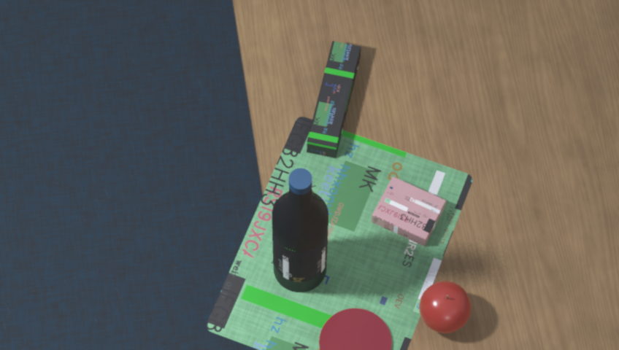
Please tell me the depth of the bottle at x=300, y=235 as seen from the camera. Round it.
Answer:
~8 ft
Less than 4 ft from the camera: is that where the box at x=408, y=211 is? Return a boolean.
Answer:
false
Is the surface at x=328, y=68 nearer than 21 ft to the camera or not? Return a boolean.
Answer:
true
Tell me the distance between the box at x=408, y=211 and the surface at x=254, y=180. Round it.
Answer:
~3 ft
